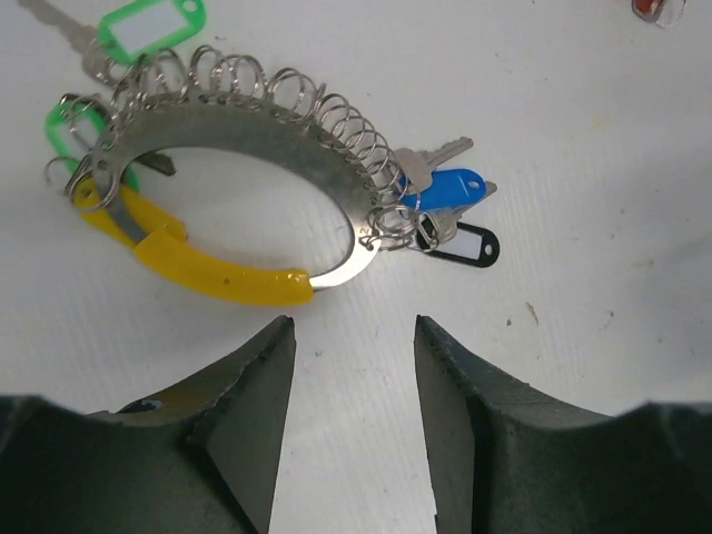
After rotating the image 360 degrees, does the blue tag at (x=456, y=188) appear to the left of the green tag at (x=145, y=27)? No
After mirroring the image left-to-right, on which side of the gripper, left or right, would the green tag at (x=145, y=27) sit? Right
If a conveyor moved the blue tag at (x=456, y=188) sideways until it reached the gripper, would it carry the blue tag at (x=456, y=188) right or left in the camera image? Left
